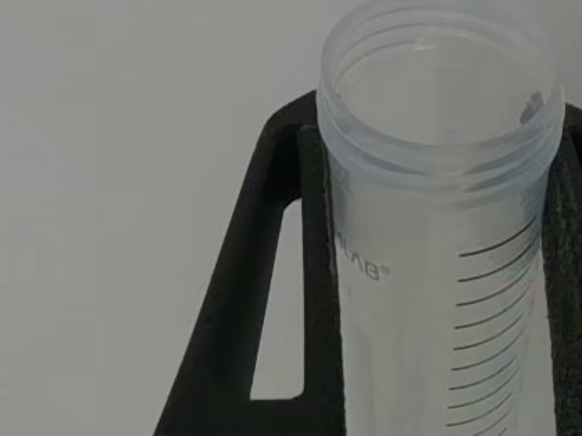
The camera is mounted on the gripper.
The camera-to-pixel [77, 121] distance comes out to 323 millimeters.
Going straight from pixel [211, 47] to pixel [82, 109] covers 52 millimeters.
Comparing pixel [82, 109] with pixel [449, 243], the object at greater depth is pixel [82, 109].
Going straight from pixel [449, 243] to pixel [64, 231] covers 239 millimeters.
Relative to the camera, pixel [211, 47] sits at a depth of 336 millimeters.
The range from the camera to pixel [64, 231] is 331 millimeters.
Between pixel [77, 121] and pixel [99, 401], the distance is 109 millimeters.
